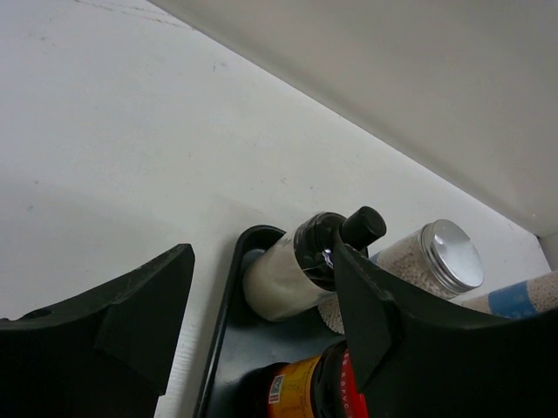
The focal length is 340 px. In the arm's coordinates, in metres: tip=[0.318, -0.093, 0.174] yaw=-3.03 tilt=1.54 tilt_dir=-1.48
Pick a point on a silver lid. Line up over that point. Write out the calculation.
Silver lid: at (452, 257)
Where the gripper would land: (156, 345)
Error right in the image ≈ 0.165 m
Error up in the image ≈ 0.049 m
Image right, in the arm's axes = (cos(yaw), sin(yaw)) = (cos(-3.03), sin(-3.03)) = (-0.994, -0.111)
Image up, in the arm's axes = (-sin(yaw), cos(yaw)) = (0.111, -0.994)
Move = error right × image right + error up × image up = 0.165 × (-0.994, -0.111) + 0.049 × (0.111, -0.994) = (-0.159, -0.067) m
New position = tip + move = (0.318, -0.093) + (-0.159, -0.067) = (0.159, -0.160) m
Length of the move = √((-0.159)² + (-0.067)²) = 0.173 m
Lined up to begin with (within 0.02 m)? 0.173 ≥ 0.02, so no
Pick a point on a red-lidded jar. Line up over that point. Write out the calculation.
Red-lidded jar: at (316, 387)
Where the gripper would land: (156, 345)
Error right in the image ≈ 0.071 m
Error up in the image ≈ -0.039 m
Image right, in the arm's axes = (cos(yaw), sin(yaw)) = (cos(-3.03), sin(-3.03)) = (-0.994, -0.111)
Image up, in the arm's axes = (-sin(yaw), cos(yaw)) = (0.111, -0.994)
Move = error right × image right + error up × image up = 0.071 × (-0.994, -0.111) + (-0.039) × (0.111, -0.994) = (-0.075, 0.031) m
New position = tip + move = (0.318, -0.093) + (-0.075, 0.031) = (0.243, -0.062) m
Length of the move = √((-0.075)² + 0.031²) = 0.081 m
Lined up to begin with (within 0.02 m)? 0.081 ≥ 0.02, so no
